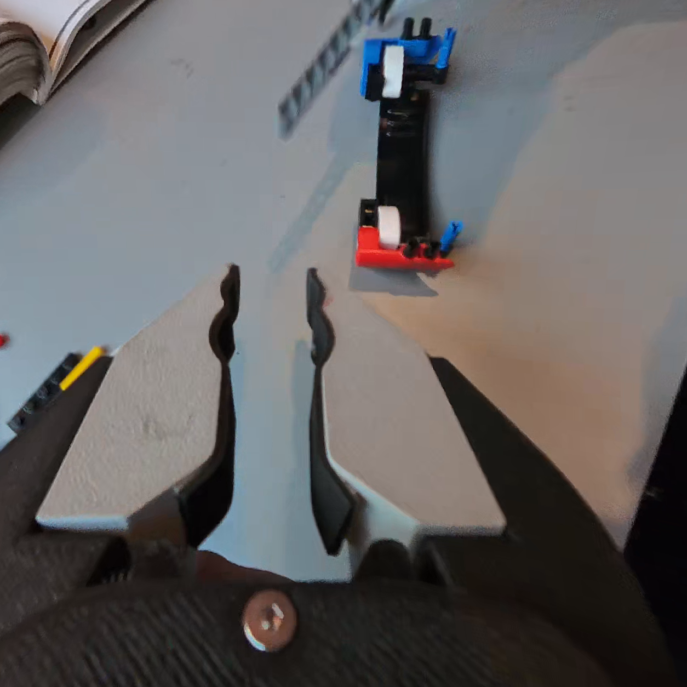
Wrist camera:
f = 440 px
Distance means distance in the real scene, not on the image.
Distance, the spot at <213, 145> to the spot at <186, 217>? 4.4 centimeters
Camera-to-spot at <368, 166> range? 21.8 centimeters
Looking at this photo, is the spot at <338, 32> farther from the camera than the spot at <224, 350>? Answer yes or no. yes
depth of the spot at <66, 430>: 7.1 centimeters
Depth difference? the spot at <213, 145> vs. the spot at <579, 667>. 16.1 centimeters
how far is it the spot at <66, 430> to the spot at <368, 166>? 18.9 centimeters
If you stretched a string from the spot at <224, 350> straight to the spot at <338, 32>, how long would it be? 11.7 centimeters
